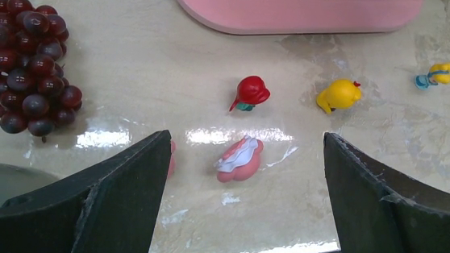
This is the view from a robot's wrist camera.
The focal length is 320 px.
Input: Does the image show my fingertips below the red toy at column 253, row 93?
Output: Yes.
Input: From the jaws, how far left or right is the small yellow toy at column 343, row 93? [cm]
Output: 10.5 to the right
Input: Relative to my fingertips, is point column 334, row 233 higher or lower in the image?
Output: Lower.
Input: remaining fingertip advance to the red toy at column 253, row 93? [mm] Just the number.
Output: 148
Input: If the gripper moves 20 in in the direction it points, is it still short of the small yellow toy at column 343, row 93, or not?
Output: No.
